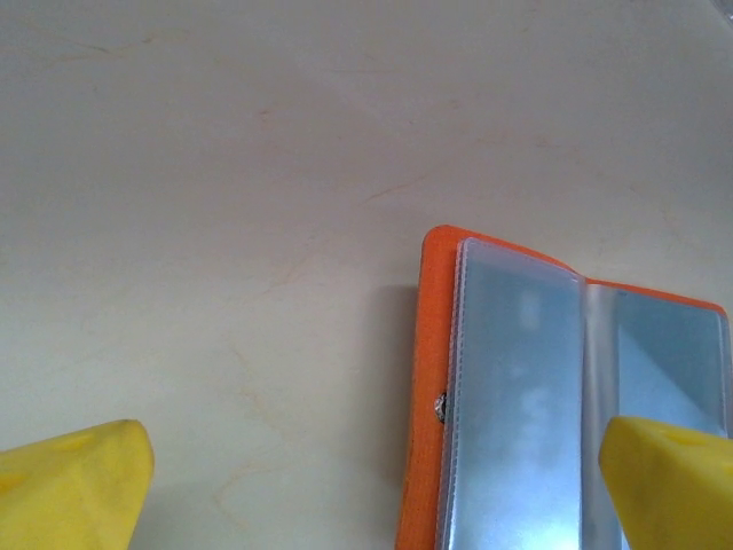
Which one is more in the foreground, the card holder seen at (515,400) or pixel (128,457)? In this photo, of the card holder seen at (515,400) and pixel (128,457), the one closer to the camera is pixel (128,457).
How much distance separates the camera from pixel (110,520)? Pixel (110,520) is at a depth of 3.2 inches.
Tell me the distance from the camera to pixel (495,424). Pixel (495,424) appears at a camera distance of 4.8 inches.
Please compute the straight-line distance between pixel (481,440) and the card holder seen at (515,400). The Euclidean distance from pixel (481,440) to the card holder seen at (515,400) measures 0.6 inches.
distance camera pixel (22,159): From the viewpoint of this photo, pixel (22,159) is 5.0 inches away.
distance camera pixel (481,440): In this image, the depth of pixel (481,440) is roughly 4.7 inches.
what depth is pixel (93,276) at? Pixel (93,276) lies at roughly 5.0 inches from the camera.
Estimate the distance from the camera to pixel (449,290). The camera depth at pixel (449,290) is 5.0 inches.
